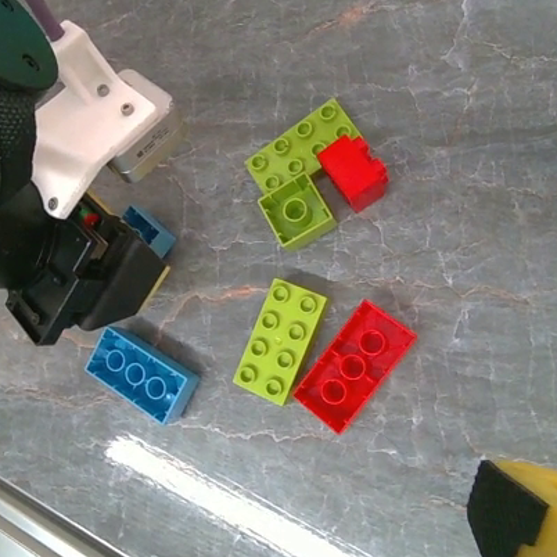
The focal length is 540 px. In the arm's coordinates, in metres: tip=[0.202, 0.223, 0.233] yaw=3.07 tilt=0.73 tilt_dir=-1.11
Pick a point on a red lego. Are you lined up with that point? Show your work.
Red lego: pixel (369, 347)
Going straight down, the gripper lands at: (365, 406)
Gap right in the image ≈ 0.003 m
Gap up in the image ≈ 0.029 m
Image right, in the arm's axes = (cos(yaw), sin(yaw)) = (cos(3.07), sin(3.07)) = (-0.997, 0.072)
Image up, in the arm's axes = (-sin(yaw), cos(yaw)) = (-0.072, -0.997)
Move = gap right × image right + gap up × image up = 0.003 × (-0.997, 0.072) + 0.029 × (-0.072, -0.997) = (-0.005, -0.029) m
New position = tip + move = (0.202, 0.223) + (-0.005, -0.029) = (0.197, 0.194) m
Distance to move = √((-0.005)² + (-0.029)²) = 0.029 m
Lined up (within 0.02 m)? 0.029 ≥ 0.02, so no
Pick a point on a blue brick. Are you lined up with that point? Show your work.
Blue brick: pixel (144, 376)
Going straight down, the gripper lands at: (365, 406)
Gap right in the image ≈ -0.125 m
Gap up in the image ≈ 0.014 m
Image right, in the arm's axes = (cos(yaw), sin(yaw)) = (cos(3.07), sin(3.07)) = (-0.997, 0.072)
Image up, in the arm's axes = (-sin(yaw), cos(yaw)) = (-0.072, -0.997)
Move = gap right × image right + gap up × image up = -0.125 × (-0.997, 0.072) + 0.014 × (-0.072, -0.997) = (0.124, -0.023) m
New position = tip + move = (0.202, 0.223) + (0.124, -0.023) = (0.326, 0.200) m
Distance to move = √(0.124² + (-0.023)²) = 0.126 m
Lined up (within 0.02 m)? 0.126 ≥ 0.02, so no
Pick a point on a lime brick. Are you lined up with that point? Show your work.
Lime brick: pixel (288, 157)
Going straight down, the gripper lands at: (365, 406)
Gap right in the image ≈ -0.037 m
Gap up in the image ≈ 0.142 m
Image right, in the arm's axes = (cos(yaw), sin(yaw)) = (cos(3.07), sin(3.07)) = (-0.997, 0.072)
Image up, in the arm's axes = (-sin(yaw), cos(yaw)) = (-0.072, -0.997)
Move = gap right × image right + gap up × image up = -0.037 × (-0.997, 0.072) + 0.142 × (-0.072, -0.997) = (0.027, -0.144) m
New position = tip + move = (0.202, 0.223) + (0.027, -0.144) = (0.229, 0.079) m
Distance to move = √(0.027² + (-0.144)²) = 0.147 m
Lined up (within 0.02 m)? 0.147 ≥ 0.02, so no
